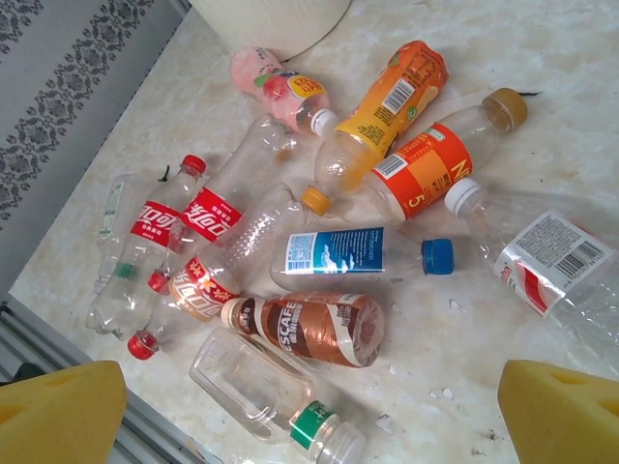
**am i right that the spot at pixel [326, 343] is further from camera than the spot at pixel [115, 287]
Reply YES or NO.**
NO.

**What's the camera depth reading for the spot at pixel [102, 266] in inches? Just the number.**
19.1

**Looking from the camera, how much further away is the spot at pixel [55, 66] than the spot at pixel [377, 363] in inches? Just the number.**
13.1

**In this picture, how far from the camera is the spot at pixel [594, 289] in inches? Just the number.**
9.5

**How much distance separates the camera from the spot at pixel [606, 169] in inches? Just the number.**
12.6

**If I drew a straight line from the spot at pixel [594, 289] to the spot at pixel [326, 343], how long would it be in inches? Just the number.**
7.3

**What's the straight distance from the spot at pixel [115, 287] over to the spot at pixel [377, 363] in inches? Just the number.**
12.0

